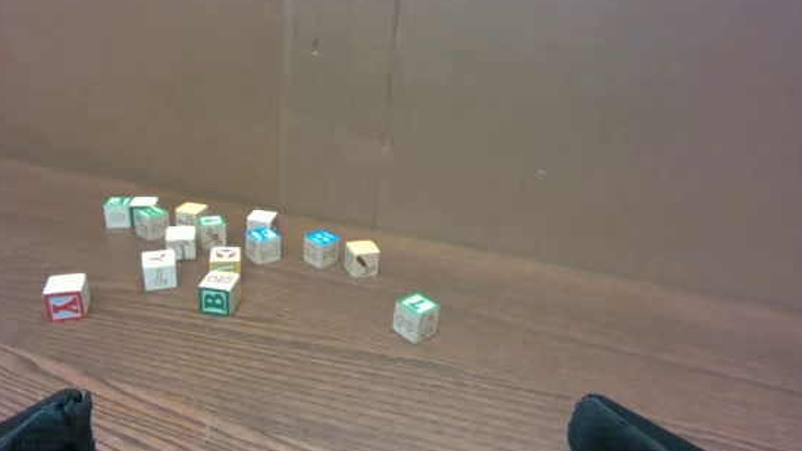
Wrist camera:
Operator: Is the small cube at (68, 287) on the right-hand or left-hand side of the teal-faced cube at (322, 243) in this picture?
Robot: left
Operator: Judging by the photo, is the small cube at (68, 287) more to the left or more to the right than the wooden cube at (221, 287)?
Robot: left
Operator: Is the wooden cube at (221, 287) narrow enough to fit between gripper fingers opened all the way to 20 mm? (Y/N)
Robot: N
